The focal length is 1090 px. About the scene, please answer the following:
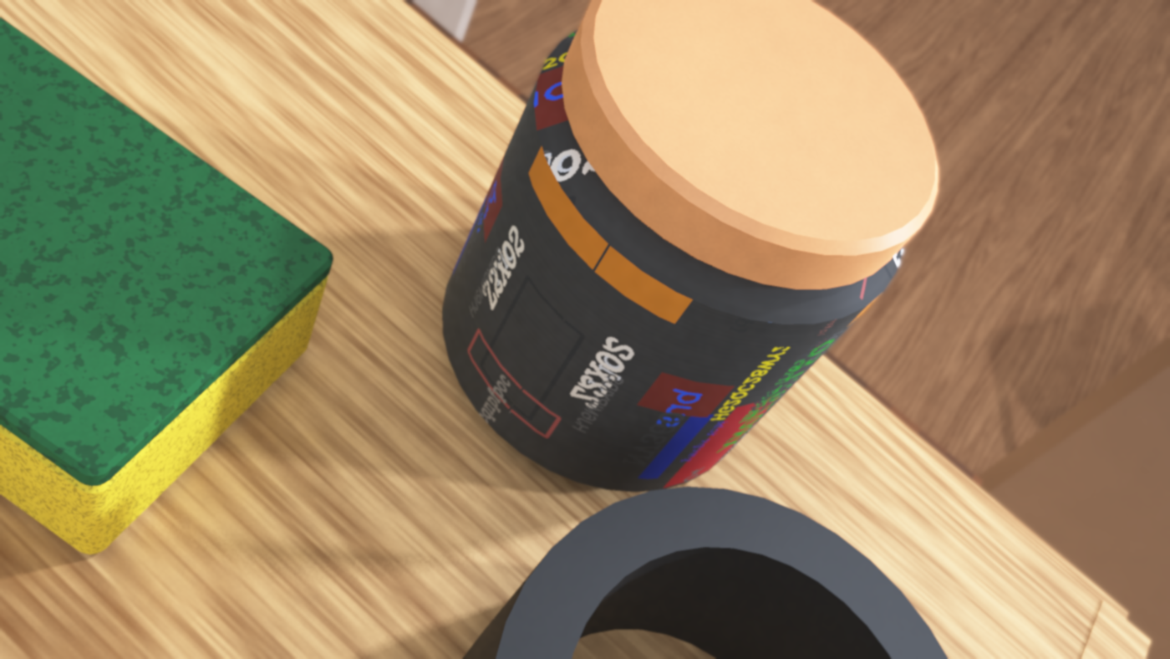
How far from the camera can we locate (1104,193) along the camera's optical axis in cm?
296.3

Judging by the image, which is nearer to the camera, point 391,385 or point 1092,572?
point 391,385

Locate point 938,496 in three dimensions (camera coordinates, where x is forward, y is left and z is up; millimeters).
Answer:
(317, -103, -49)

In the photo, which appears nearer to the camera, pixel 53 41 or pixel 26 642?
pixel 26 642

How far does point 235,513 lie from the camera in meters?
0.239

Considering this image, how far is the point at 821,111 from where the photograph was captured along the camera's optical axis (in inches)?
8.93

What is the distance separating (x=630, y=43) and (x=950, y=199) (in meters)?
2.640

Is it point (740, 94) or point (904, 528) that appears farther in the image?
point (904, 528)

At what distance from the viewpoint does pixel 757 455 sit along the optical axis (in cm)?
30.2

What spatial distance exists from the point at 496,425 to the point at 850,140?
107 mm

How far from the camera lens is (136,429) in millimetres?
202

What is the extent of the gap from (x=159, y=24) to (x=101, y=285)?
0.127 meters

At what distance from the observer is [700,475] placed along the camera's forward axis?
0.291 metres

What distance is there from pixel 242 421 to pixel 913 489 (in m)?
0.187

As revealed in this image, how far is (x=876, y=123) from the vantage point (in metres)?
0.232

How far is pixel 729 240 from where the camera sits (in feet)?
0.663

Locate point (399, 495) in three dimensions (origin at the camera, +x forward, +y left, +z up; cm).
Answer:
(25.6, 4.3, -3.9)

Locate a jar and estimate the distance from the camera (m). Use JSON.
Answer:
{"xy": [682, 232], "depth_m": 0.205}
